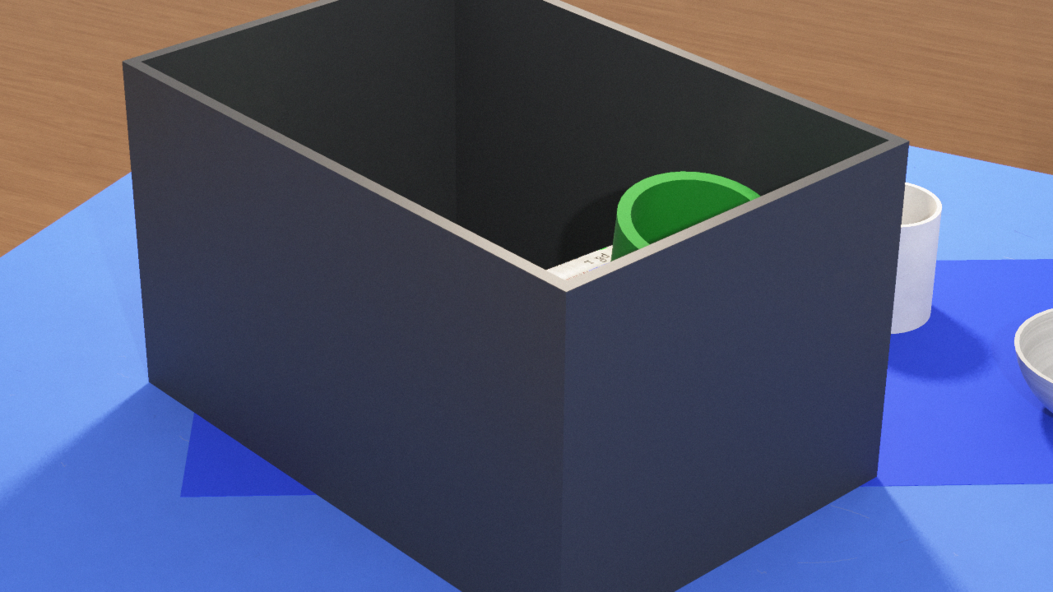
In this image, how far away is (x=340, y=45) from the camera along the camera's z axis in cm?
145.4

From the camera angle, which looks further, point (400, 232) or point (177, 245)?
point (177, 245)

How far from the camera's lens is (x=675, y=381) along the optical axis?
119.4 cm

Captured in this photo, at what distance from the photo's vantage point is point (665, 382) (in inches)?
46.80

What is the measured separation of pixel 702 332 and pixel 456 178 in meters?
0.413

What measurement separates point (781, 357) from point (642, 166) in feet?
0.705

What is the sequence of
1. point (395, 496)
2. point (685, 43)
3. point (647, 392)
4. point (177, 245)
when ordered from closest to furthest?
point (647, 392), point (395, 496), point (177, 245), point (685, 43)

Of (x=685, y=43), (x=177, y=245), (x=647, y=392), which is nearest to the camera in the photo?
(x=647, y=392)

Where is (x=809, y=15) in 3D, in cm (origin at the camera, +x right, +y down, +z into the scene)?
(50.5, -50.2, 410.4)

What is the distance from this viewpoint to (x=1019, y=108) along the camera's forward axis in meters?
3.751

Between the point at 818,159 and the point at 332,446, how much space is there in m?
0.322

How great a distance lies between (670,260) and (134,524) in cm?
37.1

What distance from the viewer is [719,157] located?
1368 mm

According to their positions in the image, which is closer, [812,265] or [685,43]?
[812,265]

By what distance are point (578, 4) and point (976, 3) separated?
2.369ft

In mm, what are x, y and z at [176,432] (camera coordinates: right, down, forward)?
(-214, 84, 1405)

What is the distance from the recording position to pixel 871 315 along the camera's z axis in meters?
1.299

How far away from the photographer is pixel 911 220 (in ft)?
5.066

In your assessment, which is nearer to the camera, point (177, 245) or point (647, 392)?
point (647, 392)

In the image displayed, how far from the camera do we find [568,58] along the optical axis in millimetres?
1441

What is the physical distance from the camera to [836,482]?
4.390 ft

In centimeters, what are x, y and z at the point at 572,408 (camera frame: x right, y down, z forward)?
(2.3, 5.6, 114.3)

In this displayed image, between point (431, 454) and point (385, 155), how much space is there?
0.331 metres
